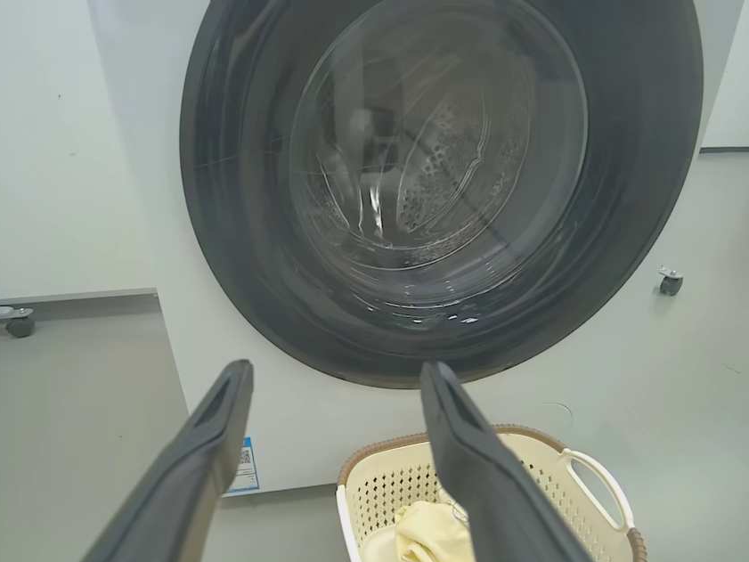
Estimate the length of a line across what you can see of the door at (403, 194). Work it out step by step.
True size ~ 46.5 cm
Opposite edges: (184, 194), (679, 194)
Size in pixels = 679 - 184 = 495 px
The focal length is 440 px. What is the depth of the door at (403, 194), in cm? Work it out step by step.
Depth = focal length * true size / size in pixels = 440 * 46.5 / 495 = 41.3 cm
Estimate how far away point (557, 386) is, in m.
0.584
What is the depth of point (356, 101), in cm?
41.4
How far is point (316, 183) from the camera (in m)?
0.440
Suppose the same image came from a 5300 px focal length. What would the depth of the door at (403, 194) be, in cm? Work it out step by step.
Depth = focal length * true size / size in pixels = 5300 * 46.5 / 495 = 497.9 cm
